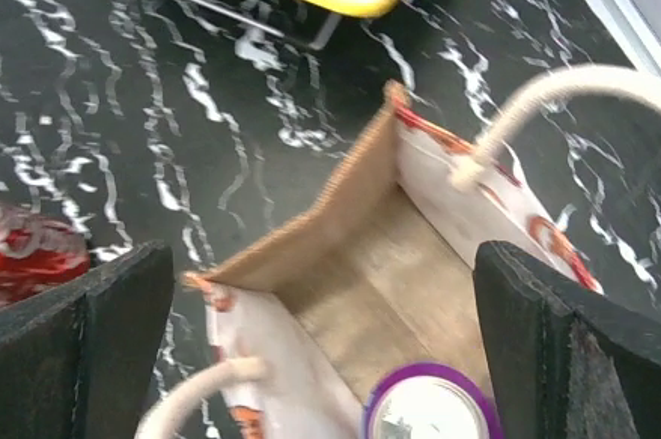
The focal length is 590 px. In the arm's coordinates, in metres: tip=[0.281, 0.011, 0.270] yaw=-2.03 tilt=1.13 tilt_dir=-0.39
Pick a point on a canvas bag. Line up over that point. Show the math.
Canvas bag: pixel (357, 292)
Going straight down, the gripper lands at: (386, 304)
Error right in the picture ≈ -0.020 m
Error up in the picture ≈ 0.008 m
Picture right, in the arm's axes = (cos(yaw), sin(yaw)) = (cos(-2.03), sin(-2.03)) = (-0.443, -0.896)
Picture up, in the arm's axes = (-sin(yaw), cos(yaw)) = (0.896, -0.443)
Move = error right × picture right + error up × picture up = -0.020 × (-0.443, -0.896) + 0.008 × (0.896, -0.443) = (0.016, 0.014) m
Target = tip + move = (0.281, 0.011) + (0.016, 0.014) = (0.297, 0.025) m
Length of the move = √(0.016² + 0.014²) = 0.021 m
Already lined up (within 0.02 m)? 0.021 ≥ 0.02, so no
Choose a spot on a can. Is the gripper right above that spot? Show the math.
Can: pixel (431, 429)
Going straight down, the gripper lands at: (386, 304)
Error right in the picture ≈ 0.026 m
Error up in the picture ≈ -0.062 m
Picture right, in the arm's axes = (cos(yaw), sin(yaw)) = (cos(-2.03), sin(-2.03)) = (-0.443, -0.896)
Picture up, in the arm's axes = (-sin(yaw), cos(yaw)) = (0.896, -0.443)
Move = error right × picture right + error up × picture up = 0.026 × (-0.443, -0.896) + (-0.062) × (0.896, -0.443) = (-0.067, 0.004) m
Target = tip + move = (0.281, 0.011) + (-0.067, 0.004) = (0.214, 0.015) m
Length of the move = √((-0.067)² + 0.004²) = 0.067 m
Lined up (within 0.02 m)? 0.067 ≥ 0.02, so no
